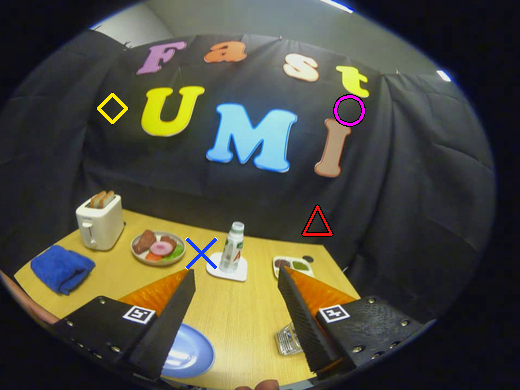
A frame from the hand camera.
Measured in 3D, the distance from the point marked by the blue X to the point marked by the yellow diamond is 90 cm.
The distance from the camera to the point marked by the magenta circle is 65 cm.
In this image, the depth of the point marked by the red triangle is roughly 83 cm.
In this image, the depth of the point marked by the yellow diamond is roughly 53 cm.
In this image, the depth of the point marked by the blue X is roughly 64 cm.
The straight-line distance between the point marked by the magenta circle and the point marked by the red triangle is 62 cm.
